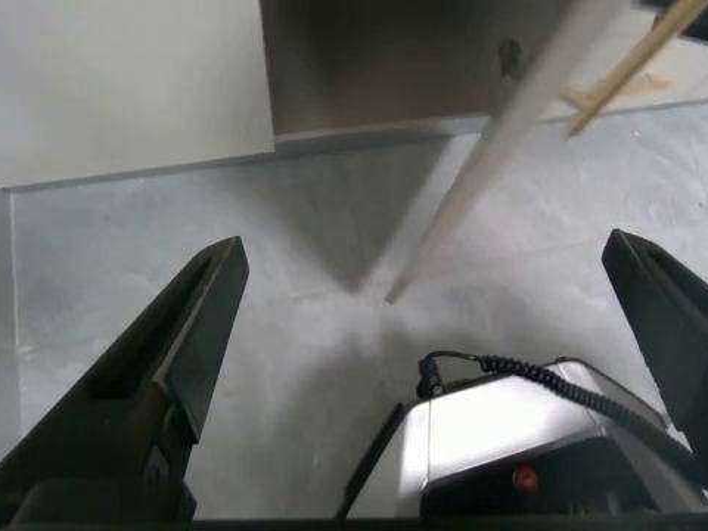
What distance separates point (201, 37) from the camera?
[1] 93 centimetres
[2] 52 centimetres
2
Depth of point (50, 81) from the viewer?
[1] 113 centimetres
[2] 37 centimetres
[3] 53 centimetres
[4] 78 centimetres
3
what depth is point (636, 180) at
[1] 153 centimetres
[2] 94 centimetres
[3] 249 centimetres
2
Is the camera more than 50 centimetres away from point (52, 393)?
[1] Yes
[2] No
1
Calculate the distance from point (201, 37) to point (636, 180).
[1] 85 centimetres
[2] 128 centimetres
1
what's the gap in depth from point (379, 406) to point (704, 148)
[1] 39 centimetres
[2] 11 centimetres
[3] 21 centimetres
3
